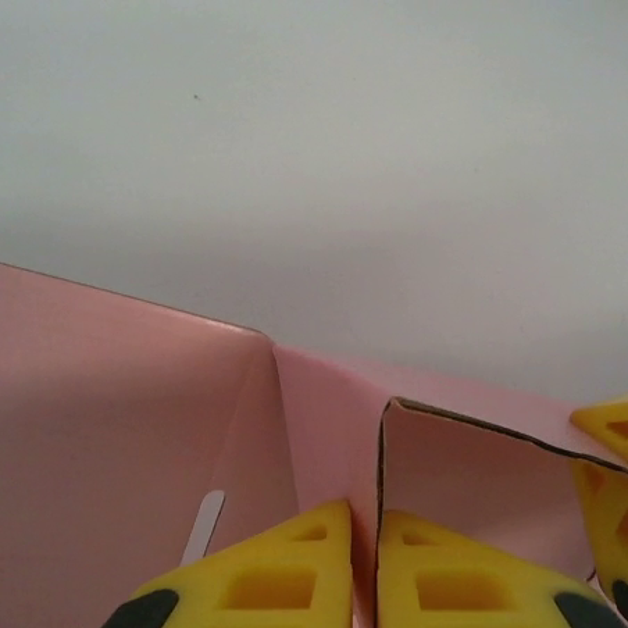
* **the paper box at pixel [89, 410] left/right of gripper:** Left
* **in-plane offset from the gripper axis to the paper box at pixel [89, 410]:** Left: 10.4 cm, down: 3.9 cm
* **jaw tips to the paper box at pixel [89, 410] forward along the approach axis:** 9.4 cm
